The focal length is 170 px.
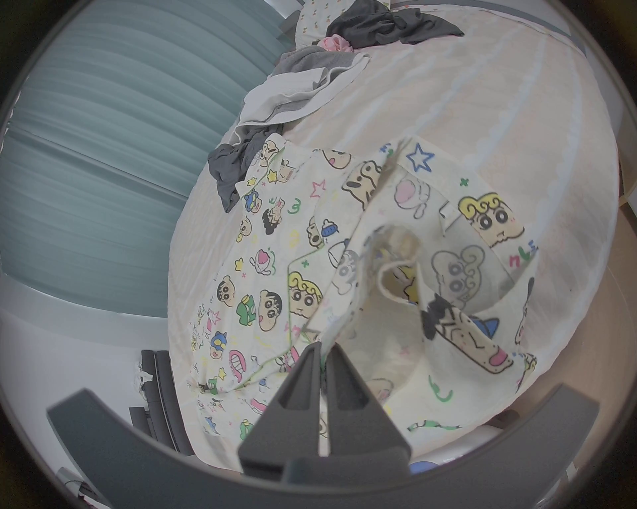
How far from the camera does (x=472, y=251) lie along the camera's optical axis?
98mm

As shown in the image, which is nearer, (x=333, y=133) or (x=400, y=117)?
(x=400, y=117)

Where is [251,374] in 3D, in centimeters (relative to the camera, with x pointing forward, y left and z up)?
(19.9, 9.2, -16.7)

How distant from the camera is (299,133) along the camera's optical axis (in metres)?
0.28

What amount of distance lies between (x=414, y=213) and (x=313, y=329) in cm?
14.6

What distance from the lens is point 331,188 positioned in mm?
180

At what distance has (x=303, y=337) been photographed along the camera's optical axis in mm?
164

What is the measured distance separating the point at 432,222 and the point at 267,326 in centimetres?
21.1

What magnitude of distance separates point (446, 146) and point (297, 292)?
0.689 feet

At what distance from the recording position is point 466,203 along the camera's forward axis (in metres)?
0.10

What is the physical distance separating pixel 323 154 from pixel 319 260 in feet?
0.43

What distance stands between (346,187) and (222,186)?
0.35 metres

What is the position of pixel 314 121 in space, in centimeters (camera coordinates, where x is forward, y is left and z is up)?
(26.8, 0.7, 24.7)

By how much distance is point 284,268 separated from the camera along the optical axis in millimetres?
216

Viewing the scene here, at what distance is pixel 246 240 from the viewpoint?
0.28 m

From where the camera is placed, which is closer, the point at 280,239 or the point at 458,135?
the point at 458,135

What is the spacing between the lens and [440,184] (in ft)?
0.38

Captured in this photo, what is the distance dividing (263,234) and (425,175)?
0.22 metres

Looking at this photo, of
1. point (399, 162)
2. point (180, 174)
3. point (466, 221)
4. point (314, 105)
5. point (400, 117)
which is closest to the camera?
point (466, 221)

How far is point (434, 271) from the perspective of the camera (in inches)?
4.42

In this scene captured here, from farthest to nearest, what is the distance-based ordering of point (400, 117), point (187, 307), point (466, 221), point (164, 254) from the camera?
point (164, 254) → point (187, 307) → point (400, 117) → point (466, 221)

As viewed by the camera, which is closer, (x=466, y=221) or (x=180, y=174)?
(x=466, y=221)

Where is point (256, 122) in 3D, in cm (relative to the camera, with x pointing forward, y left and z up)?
(30.4, 13.4, 28.9)
